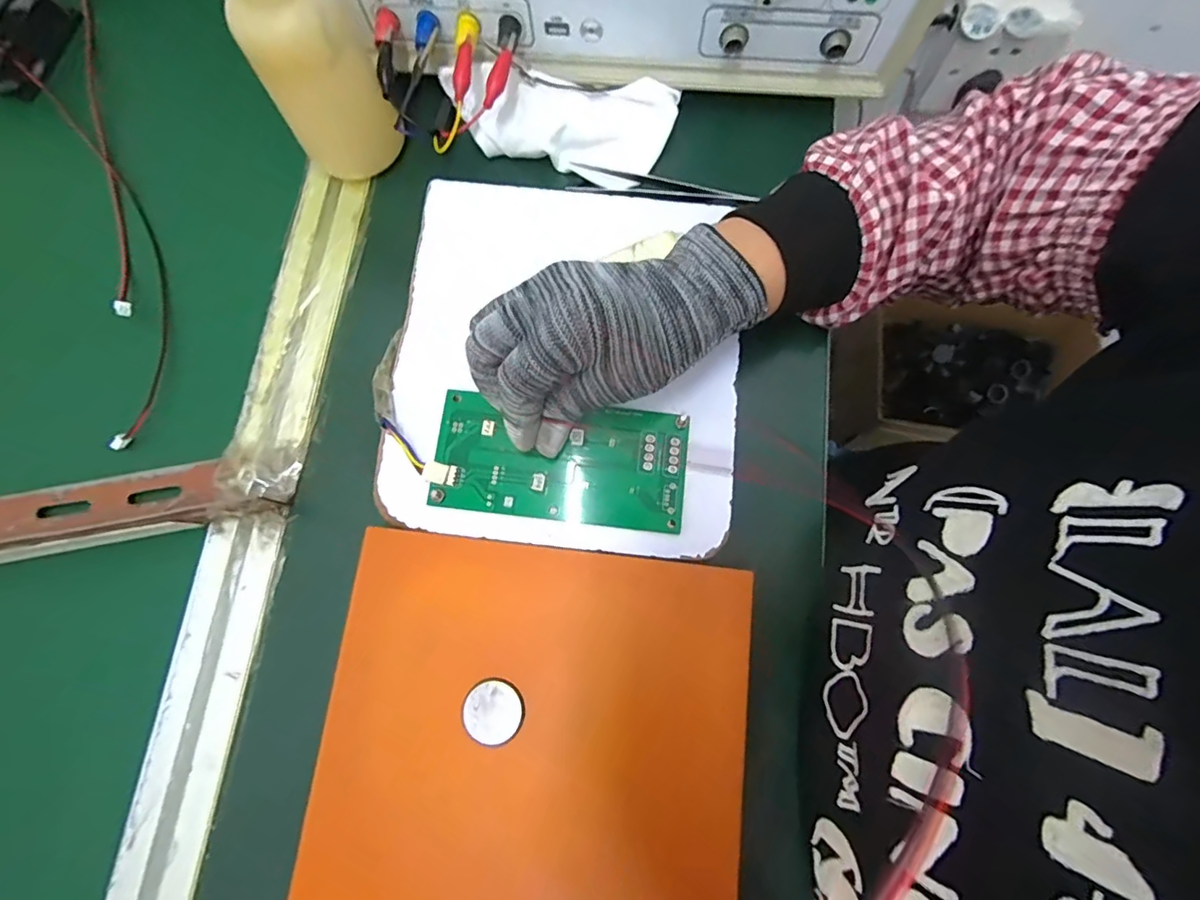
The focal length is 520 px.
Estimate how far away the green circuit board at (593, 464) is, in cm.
28.2
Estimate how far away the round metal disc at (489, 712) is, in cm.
25.1
